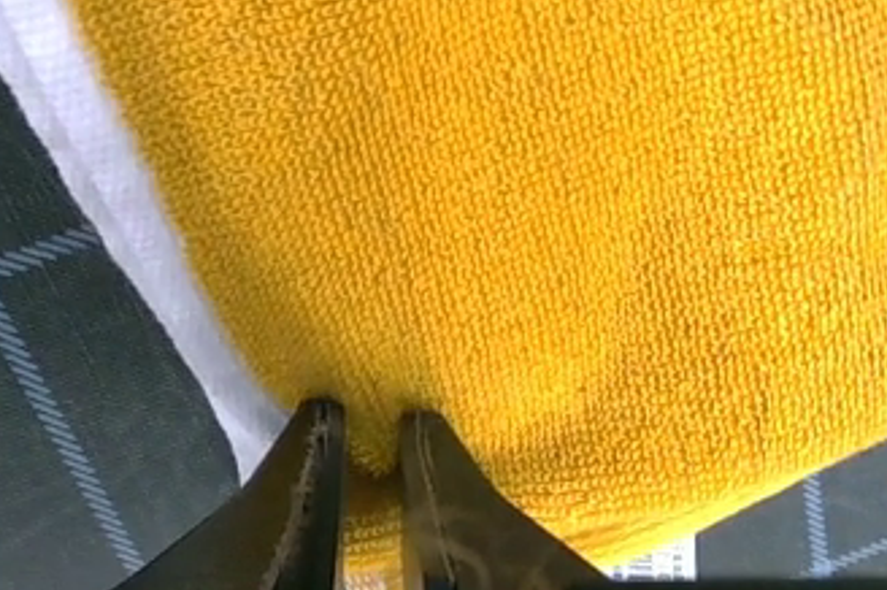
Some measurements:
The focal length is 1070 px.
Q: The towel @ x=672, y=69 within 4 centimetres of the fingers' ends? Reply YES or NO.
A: NO
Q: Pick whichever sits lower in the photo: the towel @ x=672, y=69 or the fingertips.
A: the fingertips
